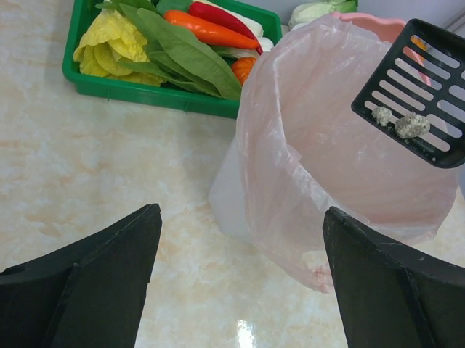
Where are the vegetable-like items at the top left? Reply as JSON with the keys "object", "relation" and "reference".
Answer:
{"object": "vegetable-like items", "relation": "in", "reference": "green tray"}
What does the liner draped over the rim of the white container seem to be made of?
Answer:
It seems to be made of thin, translucent plastic.
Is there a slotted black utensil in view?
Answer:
Yes, a black utensil with slots is at the upper right.
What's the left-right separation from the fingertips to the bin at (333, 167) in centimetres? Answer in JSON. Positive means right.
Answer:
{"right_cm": 12.2}
